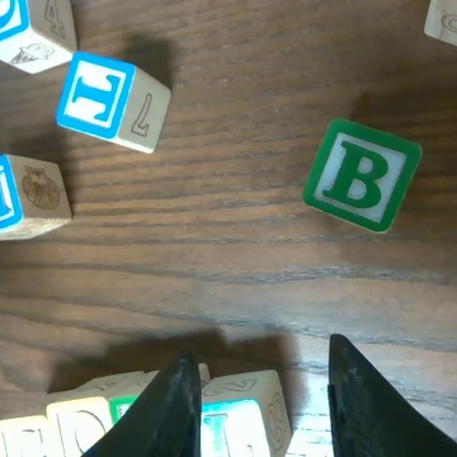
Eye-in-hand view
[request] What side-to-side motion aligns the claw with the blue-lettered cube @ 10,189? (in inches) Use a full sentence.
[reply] The off-center distance of the blue-lettered cube @ 10,189 from the gripper centerline is 4.0 inches left.
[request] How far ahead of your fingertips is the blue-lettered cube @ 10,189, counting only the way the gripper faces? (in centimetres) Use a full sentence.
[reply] The remaining forward travel before the fingers are even with the blue-lettered cube @ 10,189 is 9.0 centimetres.
